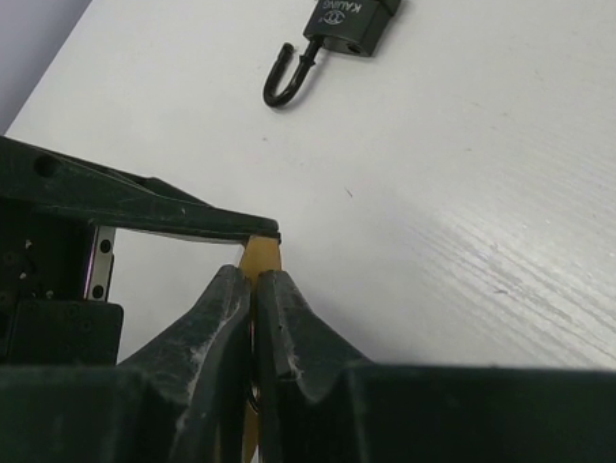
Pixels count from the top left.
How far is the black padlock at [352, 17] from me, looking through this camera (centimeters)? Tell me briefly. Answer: Maybe 34.6 centimeters.
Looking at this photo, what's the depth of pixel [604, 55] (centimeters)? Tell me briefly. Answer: The camera is 27.6 centimeters from pixel [604, 55].
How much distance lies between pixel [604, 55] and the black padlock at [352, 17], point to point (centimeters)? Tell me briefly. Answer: My estimate is 14.7 centimeters.
